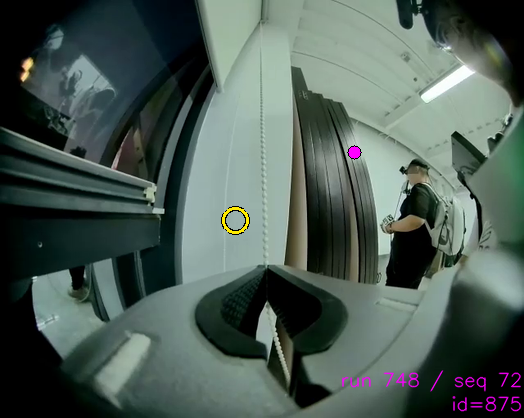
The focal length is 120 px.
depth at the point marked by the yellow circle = 0.268 m
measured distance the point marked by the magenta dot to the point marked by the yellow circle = 0.611 m
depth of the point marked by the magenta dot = 0.485 m
